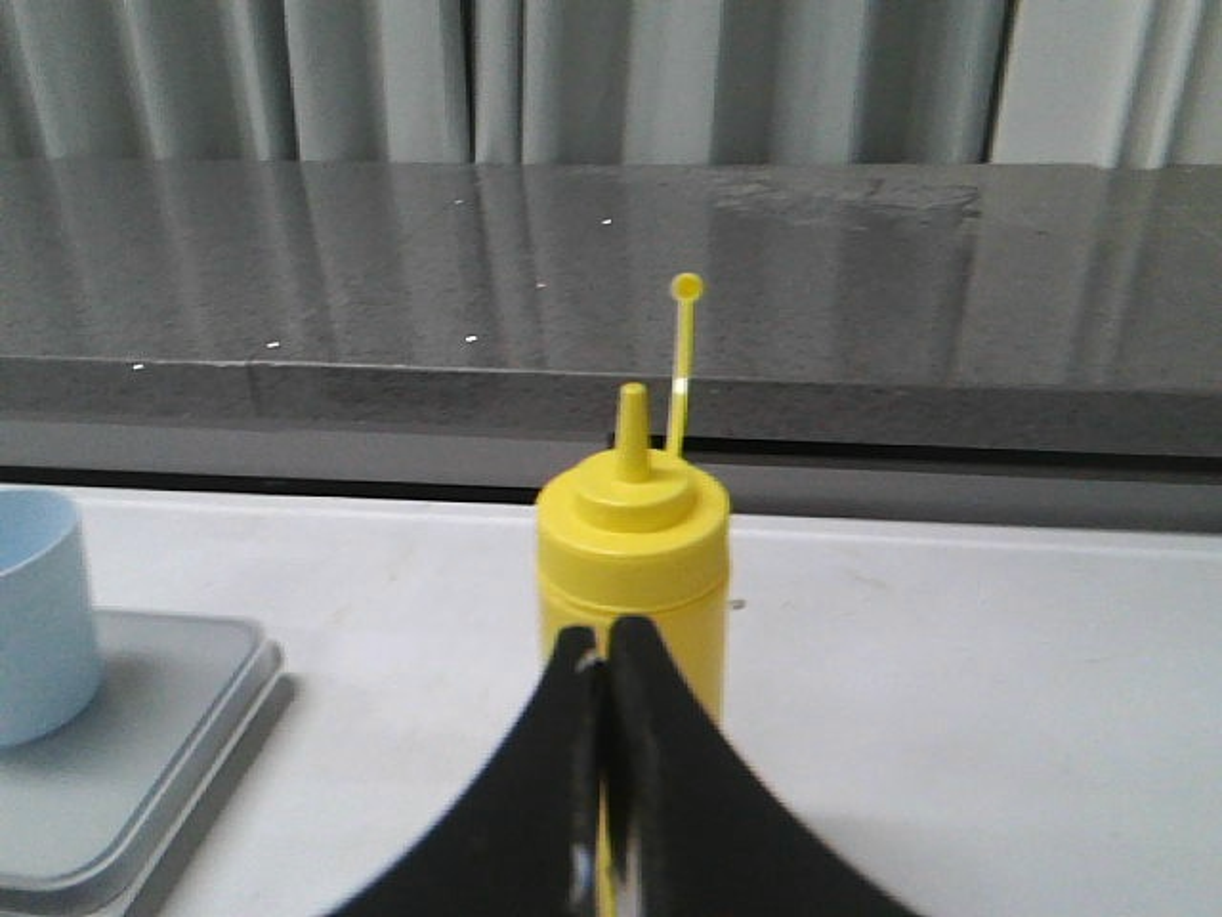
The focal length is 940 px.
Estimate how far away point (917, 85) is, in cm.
106.6
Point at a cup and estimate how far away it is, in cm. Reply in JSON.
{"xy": [48, 640], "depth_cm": 36.4}
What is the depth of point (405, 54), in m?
1.093
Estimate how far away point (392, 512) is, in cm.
60.8
